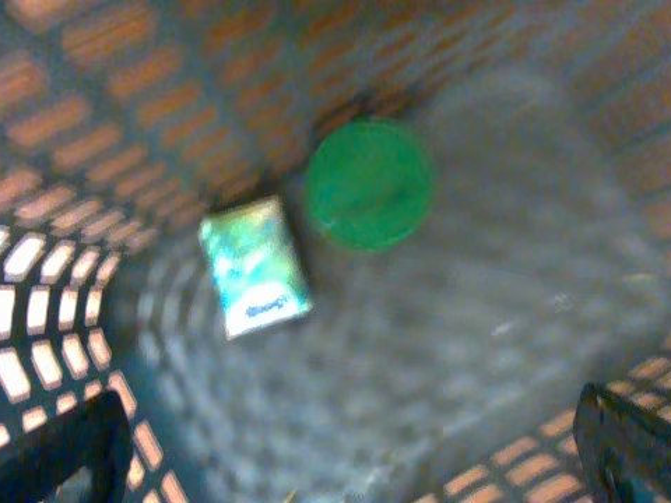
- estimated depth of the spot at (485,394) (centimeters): 30.8
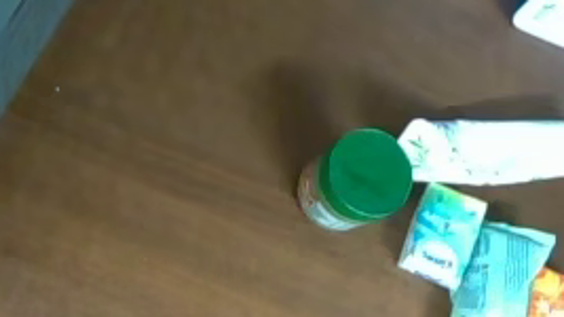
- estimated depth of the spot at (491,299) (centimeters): 55.4
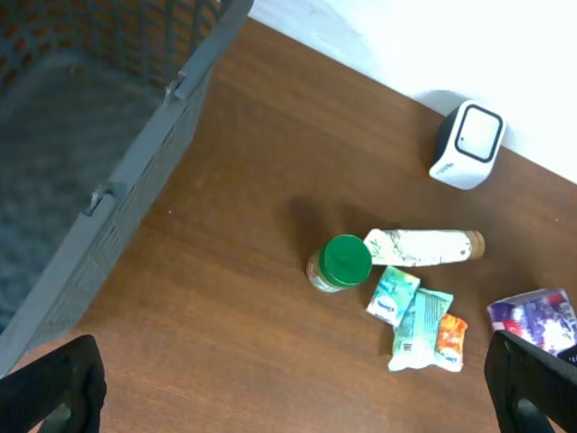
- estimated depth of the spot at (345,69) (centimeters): 70.6
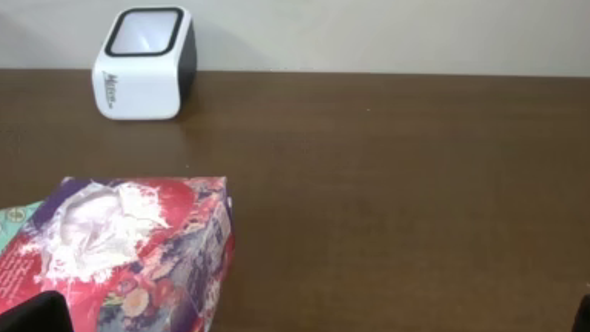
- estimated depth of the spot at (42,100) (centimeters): 59.8
